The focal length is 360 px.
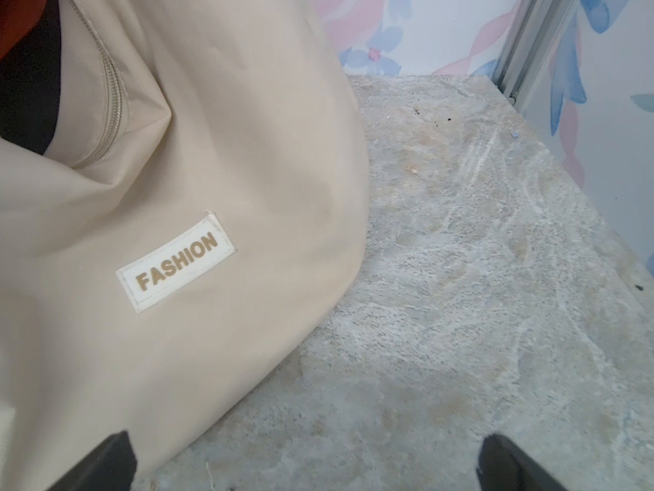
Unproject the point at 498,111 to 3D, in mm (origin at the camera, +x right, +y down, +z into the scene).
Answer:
(181, -132, 393)

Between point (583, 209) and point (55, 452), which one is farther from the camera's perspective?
point (583, 209)

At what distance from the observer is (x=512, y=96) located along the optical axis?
17.69 inches

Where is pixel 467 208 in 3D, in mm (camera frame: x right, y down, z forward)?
(109, -27, 288)

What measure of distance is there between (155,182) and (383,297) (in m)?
0.147

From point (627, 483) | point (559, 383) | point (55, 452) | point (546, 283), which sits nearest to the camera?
point (55, 452)

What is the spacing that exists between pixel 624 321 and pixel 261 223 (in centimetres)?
23.1

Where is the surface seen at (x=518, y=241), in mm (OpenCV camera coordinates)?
(139, -3, 270)

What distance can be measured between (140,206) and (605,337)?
280mm

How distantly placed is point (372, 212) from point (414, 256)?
0.154 ft

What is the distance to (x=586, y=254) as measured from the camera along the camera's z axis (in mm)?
268

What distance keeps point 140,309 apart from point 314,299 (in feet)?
0.284

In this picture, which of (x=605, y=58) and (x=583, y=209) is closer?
(x=583, y=209)

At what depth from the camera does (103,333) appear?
0.537 feet

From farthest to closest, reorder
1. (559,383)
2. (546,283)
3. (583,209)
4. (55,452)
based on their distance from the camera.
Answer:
(583,209) > (546,283) > (559,383) > (55,452)

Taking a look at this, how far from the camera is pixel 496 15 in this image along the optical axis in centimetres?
40.7

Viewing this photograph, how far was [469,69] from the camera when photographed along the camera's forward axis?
44.3 centimetres

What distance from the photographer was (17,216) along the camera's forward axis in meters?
0.151

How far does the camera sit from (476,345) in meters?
0.212

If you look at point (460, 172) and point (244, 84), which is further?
point (460, 172)

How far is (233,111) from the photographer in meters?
0.178

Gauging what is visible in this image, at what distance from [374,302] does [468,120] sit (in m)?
0.244

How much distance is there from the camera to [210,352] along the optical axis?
174mm
